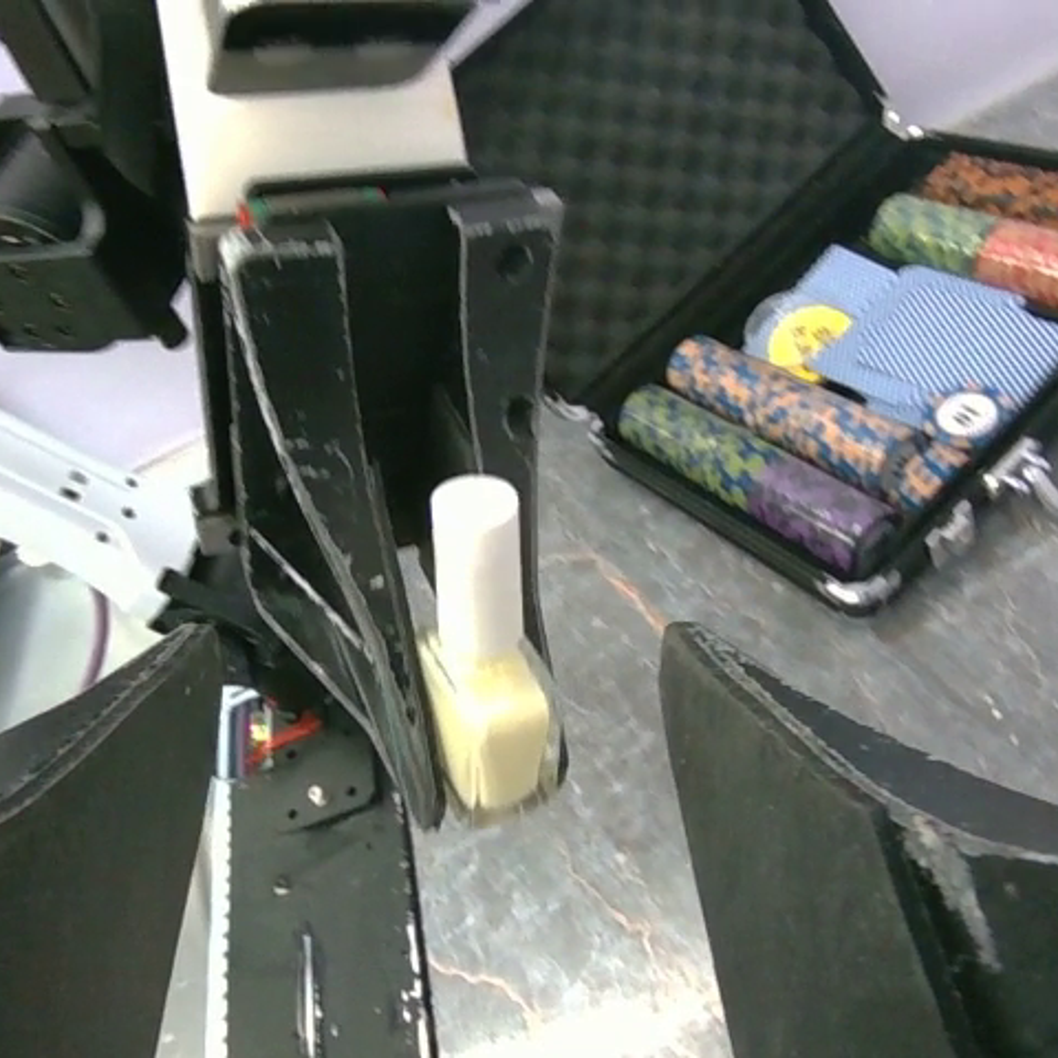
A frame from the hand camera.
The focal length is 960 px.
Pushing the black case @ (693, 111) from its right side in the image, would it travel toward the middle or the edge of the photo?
the middle
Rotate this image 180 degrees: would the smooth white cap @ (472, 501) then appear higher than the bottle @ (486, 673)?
no
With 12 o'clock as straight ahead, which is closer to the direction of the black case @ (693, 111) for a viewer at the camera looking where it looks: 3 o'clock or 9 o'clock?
3 o'clock
